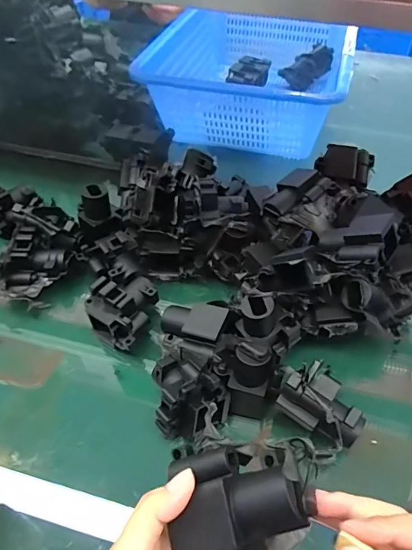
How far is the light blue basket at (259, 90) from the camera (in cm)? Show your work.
Endpoints: (129, 70), (347, 94)
Actual size ≈ 37.9 cm
Size in the image = sqrt((347 - 129)^2 + (94 - 70)^2) = 219 px
Focal length ≈ 410 px
Depth = focal length * actual size / size in the image = 410 * 37.9 / 219 = 71.0 cm
